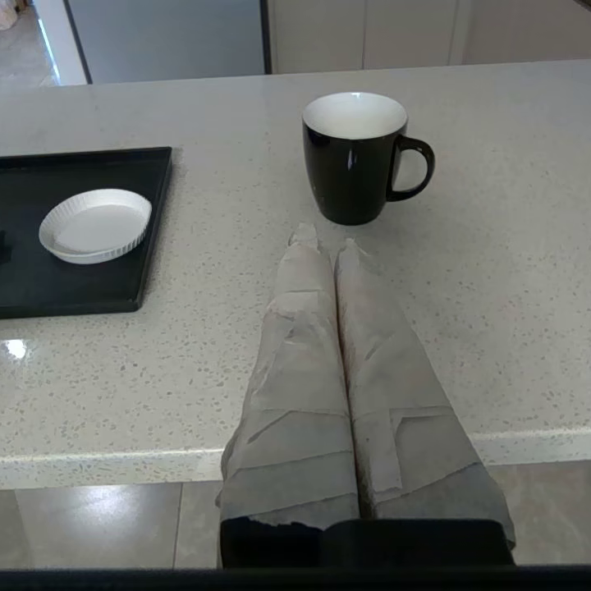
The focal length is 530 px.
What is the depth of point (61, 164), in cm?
56.3
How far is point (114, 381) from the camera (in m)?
0.37
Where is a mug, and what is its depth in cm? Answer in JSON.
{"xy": [357, 156], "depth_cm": 42.6}
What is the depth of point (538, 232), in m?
0.48
